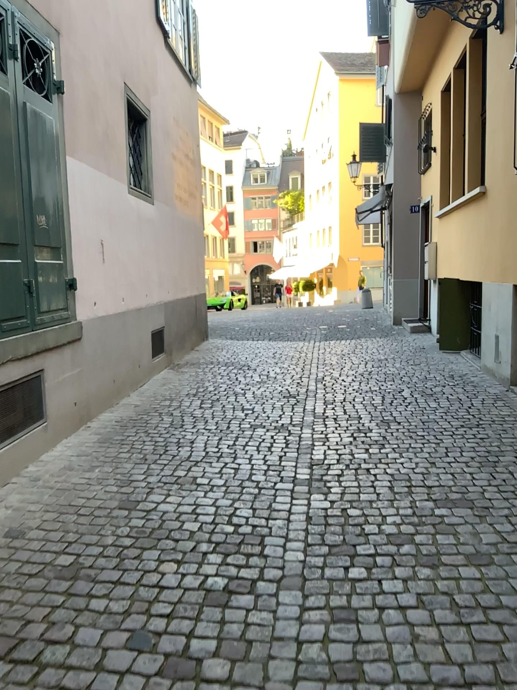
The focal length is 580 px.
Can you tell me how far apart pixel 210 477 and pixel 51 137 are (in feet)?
8.95

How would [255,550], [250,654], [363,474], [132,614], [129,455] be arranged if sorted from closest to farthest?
[250,654], [132,614], [255,550], [363,474], [129,455]

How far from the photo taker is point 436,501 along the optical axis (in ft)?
10.2

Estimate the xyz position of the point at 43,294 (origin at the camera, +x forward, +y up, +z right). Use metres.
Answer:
(3.97, 0.30, -1.48)

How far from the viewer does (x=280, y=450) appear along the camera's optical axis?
163 inches

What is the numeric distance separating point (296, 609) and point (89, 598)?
818 mm

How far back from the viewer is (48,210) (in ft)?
13.5

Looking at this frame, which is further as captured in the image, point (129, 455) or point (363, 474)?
point (129, 455)

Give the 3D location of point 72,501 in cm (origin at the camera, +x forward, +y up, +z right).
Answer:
(322, -92, -103)

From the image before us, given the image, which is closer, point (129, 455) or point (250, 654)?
point (250, 654)

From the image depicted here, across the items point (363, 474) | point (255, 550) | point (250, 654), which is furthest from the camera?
point (363, 474)

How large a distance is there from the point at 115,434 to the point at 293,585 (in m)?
2.52

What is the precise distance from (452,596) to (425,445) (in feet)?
6.30

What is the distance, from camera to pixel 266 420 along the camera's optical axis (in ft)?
16.1

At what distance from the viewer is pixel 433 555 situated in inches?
99.5

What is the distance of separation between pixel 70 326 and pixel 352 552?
9.26 feet

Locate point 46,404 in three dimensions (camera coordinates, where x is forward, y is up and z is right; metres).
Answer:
(4.00, -0.46, -1.47)

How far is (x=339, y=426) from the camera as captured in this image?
4676 mm

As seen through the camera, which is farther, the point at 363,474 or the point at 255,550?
the point at 363,474

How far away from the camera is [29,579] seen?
241 cm

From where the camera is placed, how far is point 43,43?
421cm

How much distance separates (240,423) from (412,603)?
2791 millimetres

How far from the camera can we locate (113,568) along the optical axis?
8.20ft
